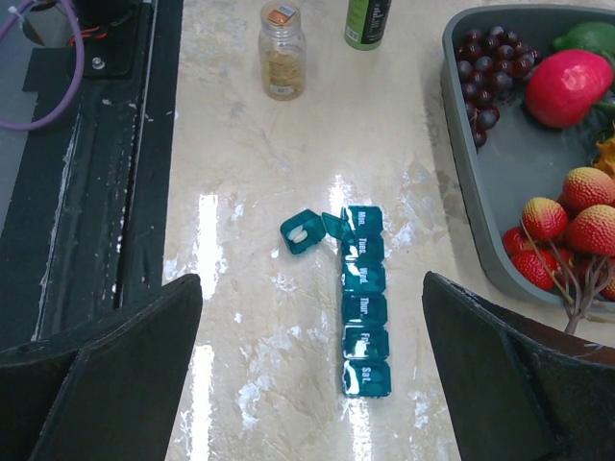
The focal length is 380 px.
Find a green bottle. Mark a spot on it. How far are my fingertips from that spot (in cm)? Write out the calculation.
Where the fingertips would meet: pixel (311, 281), depth ≈ 14.9 cm
Green bottle: pixel (366, 19), depth ≈ 43.9 cm
Ahead = object depth - fingertip depth = 43.9 - 14.9 = 29.0 cm
Right of the fingertips ≈ 6.2 cm
Down from the fingertips ≈ -27.1 cm
Total distance = √(ahead² + right² + down²) = √(29.0² + 6.2² + (-27.1)²) = 40.2 cm
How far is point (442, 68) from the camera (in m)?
0.44
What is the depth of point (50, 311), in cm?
33.3
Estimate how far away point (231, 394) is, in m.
0.32
